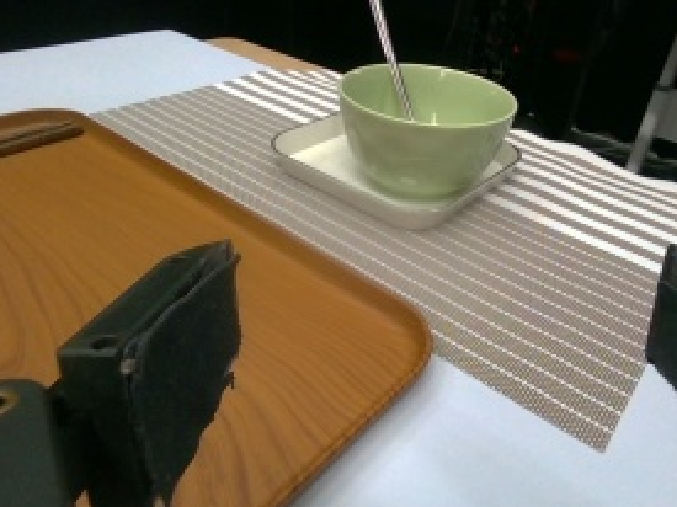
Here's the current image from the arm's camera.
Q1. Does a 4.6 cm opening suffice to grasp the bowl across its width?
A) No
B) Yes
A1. A

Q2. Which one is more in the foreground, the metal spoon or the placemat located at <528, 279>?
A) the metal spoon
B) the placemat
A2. B

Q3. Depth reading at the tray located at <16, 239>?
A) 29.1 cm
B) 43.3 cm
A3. A

